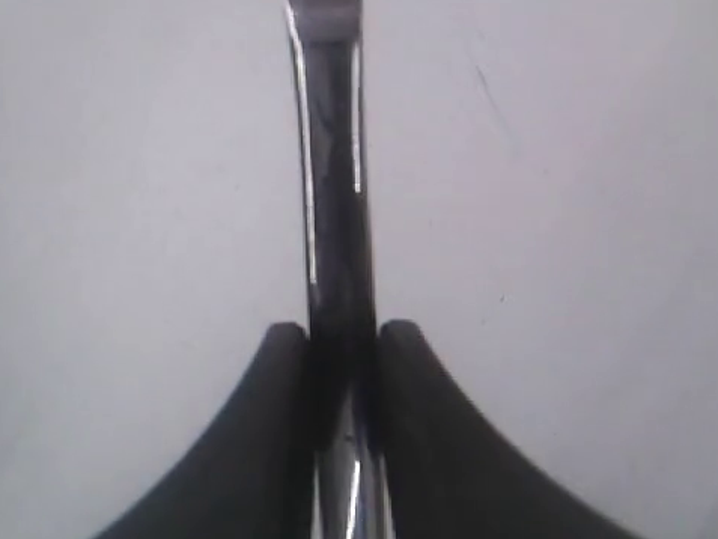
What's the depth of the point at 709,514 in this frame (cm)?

24.4 cm.

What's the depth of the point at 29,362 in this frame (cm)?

27.2 cm.

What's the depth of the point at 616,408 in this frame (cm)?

25.1 cm.

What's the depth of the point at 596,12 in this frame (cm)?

26.6 cm.

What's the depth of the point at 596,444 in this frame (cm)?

25.0 cm.

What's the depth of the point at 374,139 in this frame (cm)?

27.1 cm.

